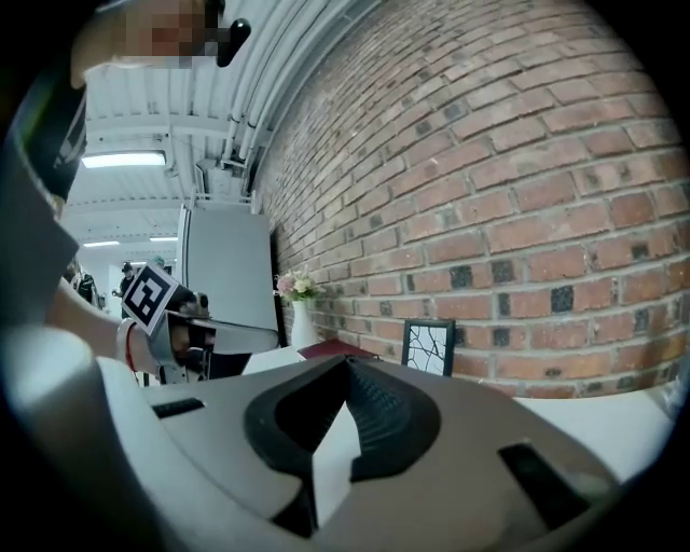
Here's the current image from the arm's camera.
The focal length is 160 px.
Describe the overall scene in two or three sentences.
A gripper is in the foreground of an indoor space with a red brick wall on the right and a white ceiling with pipes and lights. A white surface along the wall holds a vase of flowers and a black-framed item with a cracked-looking line pattern. On the left, a person's arm is next to another gripper device with a black-and-white square marker, and people are visible in the background.
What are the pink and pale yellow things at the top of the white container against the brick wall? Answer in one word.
Flowers
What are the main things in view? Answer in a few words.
Brick wall, flowers in a vase, black frame, white tabletop, grippers, ceiling lights
Tell which is farther away: the vase at column 302, row 322 or point column 493, row 322.
vase at column 302, row 322
